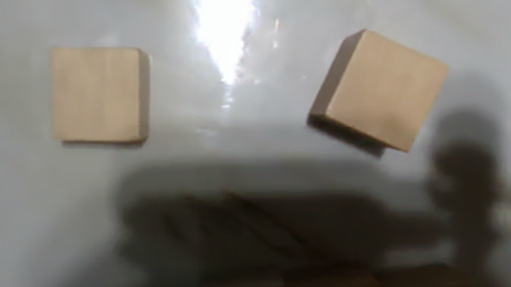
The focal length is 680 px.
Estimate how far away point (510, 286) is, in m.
0.26
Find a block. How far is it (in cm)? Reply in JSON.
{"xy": [384, 80], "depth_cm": 21.7}
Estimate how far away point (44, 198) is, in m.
0.26
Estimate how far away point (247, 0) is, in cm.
24.5
